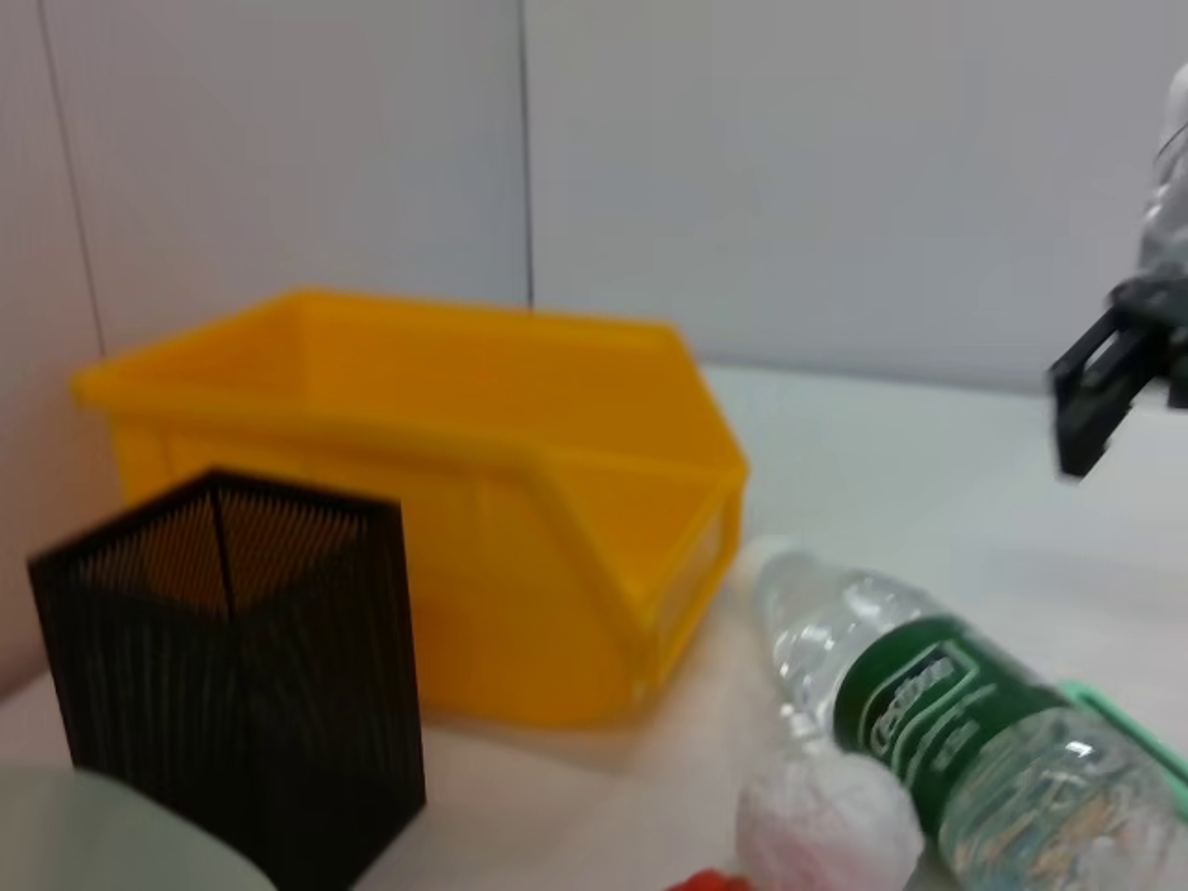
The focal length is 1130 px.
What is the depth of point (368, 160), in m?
0.619
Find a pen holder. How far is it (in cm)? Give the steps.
Location: (232, 687)
Endpoints: (59, 701), (414, 669)
Span in the image = sqrt((414 - 59)**2 + (701 - 669)**2) = 356 px
Real span ~ 9.6 cm
Distance from the camera = focal length * real span / span in the image = 1130 * 9.6 / 356 = 30.5 cm
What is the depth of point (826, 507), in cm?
57.9
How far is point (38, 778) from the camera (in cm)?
30.4
